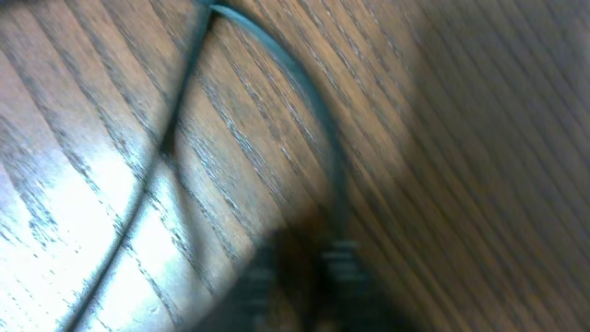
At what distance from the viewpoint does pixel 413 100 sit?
0.100 meters

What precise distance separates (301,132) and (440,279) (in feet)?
0.232

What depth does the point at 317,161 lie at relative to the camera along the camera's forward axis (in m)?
0.099

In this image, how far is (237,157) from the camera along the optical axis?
9.7 centimetres

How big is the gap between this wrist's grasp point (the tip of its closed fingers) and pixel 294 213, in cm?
1.9

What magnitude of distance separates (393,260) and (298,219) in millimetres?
36

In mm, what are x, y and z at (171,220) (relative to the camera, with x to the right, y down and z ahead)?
(-39, 18, 96)

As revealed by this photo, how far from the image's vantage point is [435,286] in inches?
4.10

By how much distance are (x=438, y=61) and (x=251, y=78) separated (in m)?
0.063

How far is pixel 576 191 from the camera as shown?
0.348 feet

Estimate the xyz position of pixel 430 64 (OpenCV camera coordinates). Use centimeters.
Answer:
(4.7, -3.4, 10.0)

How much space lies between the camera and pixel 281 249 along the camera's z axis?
0.326 feet

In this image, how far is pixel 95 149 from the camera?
0.093m

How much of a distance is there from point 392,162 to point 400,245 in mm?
29

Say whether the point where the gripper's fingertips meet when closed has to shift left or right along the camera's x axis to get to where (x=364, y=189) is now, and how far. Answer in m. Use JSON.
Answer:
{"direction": "right", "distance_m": 0.024}

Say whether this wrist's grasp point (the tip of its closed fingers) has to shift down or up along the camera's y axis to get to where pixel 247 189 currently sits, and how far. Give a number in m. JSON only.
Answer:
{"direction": "up", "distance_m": 0.027}

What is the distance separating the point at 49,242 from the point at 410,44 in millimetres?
133

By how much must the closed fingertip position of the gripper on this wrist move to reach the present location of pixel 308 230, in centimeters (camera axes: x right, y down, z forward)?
(0.6, -1.3, 0.5)

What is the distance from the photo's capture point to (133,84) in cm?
9.3

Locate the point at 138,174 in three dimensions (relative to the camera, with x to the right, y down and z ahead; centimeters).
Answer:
(-4.9, 0.3, 9.5)

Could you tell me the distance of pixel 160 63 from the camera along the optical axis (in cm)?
9.4

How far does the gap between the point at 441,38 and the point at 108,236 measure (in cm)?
12.7
